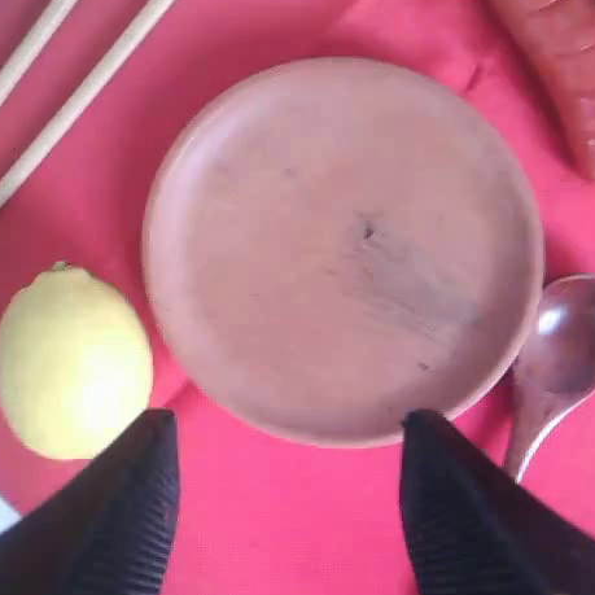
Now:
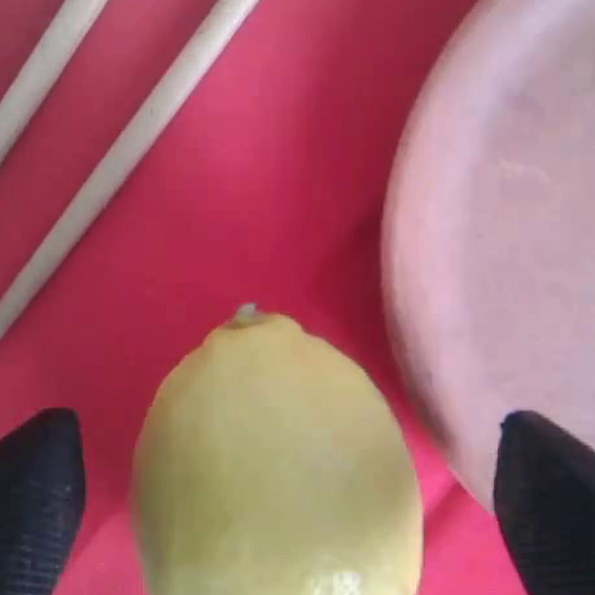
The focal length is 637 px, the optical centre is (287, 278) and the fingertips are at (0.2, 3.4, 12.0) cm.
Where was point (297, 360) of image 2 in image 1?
[80, 292]
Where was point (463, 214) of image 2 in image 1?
[190, 227]
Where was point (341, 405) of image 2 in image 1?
[104, 318]
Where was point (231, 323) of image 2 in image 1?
[50, 270]
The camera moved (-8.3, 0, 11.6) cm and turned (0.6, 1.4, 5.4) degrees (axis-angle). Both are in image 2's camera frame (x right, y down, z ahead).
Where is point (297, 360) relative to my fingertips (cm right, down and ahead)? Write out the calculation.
In image 1: (80, 292)
Lens distortion: small
Without the rotation = (80, 292) rotated by (-0.6, -1.4, -5.4) degrees = (65, 319)
Parallax in x = 65 - 297 = -232 px
Pixels from centre = 65 - 287 = -222 px
Depth = (focal length * move right - pixels from centre * move ahead) / parallax = (637 * (-8.3) - (-222) * 11.6) / (-232) = (-5287.1 - (-2575.2)) / (-232) = -2711.9 / (-232) = 11.7 cm
Right of the camera = (x - centre x) * depth / focal length = (297 - 287) * 11.7 / 637 = 0.2 cm
Down from the camera = (y - centre y) * depth / focal length = (360 - 278) * 11.7 / 637 = 1.5 cm
From the fingertips = (right, down, depth) - fingertips = (0.2, 1.5, 11.7) - (0.2, 3.4, 12.0) = (0.0, -1.9, -0.3) cm
Between the fingers? no
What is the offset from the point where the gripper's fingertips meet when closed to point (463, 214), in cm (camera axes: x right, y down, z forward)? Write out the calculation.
In image 1: (190, 227)
Lens distortion: small
Without the rotation = (190, 227) rotated by (-0.6, -1.4, -5.4) degrees = (170, 244)
Parallax in x = 170 - 463 = -293 px
Pixels from centre = 170 - 287 = -117 px
Depth = (focal length * move right - pixels from centre * move ahead) / parallax = (637 * (-8.3) - (-117) * 11.6) / (-293) = (-5287.1 - (-1357.2)) / (-293) = -3929.9 / (-293) = 13.4 cm
Right of the camera = (x - centre x) * depth / focal length = (463 - 287) * 13.4 / 637 = 3.7 cm
Down from the camera = (y - centre y) * depth / focal length = (214 - 278) * 13.4 / 637 = -1.3 cm
From the fingertips = (right, down, depth) - fingertips = (3.7, -1.3, 13.4) - (0.2, 3.4, 12.0) = (3.5, -4.7, 1.4) cm
Between the fingers? no
